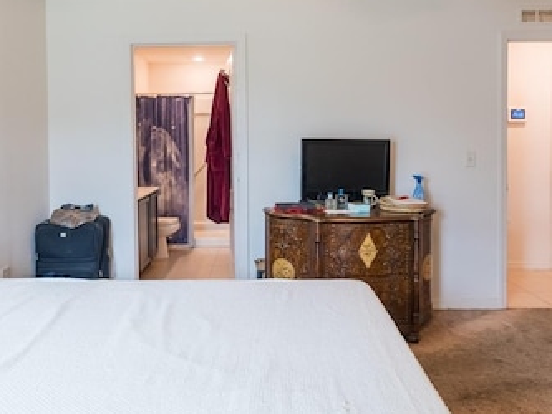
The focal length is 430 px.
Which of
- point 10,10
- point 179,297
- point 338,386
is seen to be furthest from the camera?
point 10,10

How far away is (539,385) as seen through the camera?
95.4 inches

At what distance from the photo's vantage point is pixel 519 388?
2.39m

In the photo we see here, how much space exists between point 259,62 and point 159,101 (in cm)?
225

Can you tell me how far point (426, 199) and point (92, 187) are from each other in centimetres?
256

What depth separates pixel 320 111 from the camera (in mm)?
3192

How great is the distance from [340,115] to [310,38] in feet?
2.03

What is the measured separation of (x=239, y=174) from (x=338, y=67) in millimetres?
1112

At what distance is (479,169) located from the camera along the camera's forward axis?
328cm

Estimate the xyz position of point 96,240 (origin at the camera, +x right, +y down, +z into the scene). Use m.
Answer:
(-1.25, 0.22, 2.97)

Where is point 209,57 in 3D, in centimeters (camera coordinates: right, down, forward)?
(-80, -179, 486)

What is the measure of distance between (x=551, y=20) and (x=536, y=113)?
1248mm

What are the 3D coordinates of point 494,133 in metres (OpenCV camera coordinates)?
(1.64, -0.57, 3.23)

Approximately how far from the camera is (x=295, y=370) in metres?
1.21

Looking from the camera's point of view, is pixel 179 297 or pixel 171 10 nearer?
pixel 179 297

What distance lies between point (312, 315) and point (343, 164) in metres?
1.73

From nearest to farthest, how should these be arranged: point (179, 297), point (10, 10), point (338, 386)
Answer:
point (338, 386) < point (179, 297) < point (10, 10)

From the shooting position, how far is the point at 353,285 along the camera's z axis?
189 centimetres

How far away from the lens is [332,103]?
3185mm

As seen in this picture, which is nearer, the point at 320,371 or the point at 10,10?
the point at 320,371

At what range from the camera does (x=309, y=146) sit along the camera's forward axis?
3082 mm

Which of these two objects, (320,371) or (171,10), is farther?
(171,10)

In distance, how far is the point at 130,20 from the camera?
119 inches
